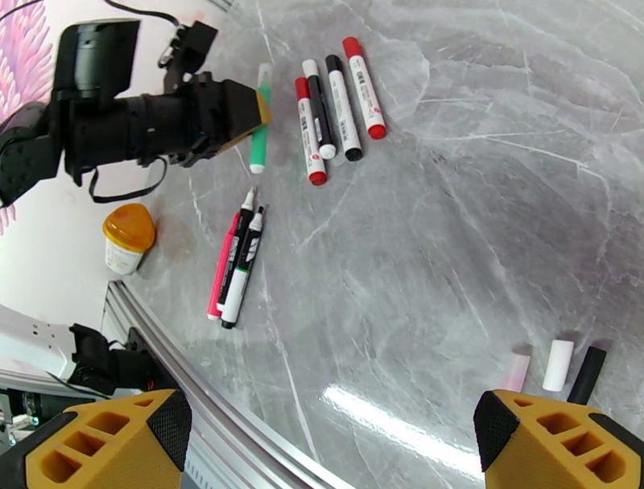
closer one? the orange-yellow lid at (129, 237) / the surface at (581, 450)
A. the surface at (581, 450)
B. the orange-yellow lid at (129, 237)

A

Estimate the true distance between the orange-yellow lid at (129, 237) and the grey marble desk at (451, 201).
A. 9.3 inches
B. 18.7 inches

B

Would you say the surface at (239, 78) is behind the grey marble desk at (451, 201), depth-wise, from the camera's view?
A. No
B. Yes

B

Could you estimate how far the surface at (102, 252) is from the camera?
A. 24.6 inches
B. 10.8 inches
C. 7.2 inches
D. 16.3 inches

A

